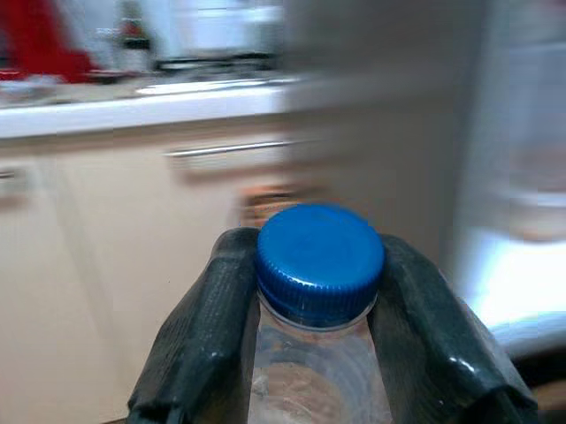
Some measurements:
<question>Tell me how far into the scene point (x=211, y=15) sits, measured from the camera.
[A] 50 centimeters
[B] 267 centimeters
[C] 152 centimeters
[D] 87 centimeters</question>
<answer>D</answer>
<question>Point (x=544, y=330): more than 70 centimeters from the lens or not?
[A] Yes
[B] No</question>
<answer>B</answer>
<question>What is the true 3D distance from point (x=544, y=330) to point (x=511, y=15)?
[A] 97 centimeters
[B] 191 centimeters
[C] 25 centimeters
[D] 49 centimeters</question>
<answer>C</answer>
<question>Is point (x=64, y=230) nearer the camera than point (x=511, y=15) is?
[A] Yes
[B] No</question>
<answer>B</answer>
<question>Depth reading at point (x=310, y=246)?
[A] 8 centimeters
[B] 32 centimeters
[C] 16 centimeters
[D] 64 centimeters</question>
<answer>A</answer>
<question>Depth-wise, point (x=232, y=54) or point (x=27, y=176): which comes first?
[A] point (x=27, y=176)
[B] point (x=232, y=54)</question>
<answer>A</answer>
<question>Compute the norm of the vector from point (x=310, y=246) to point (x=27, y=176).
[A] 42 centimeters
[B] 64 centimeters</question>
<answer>B</answer>
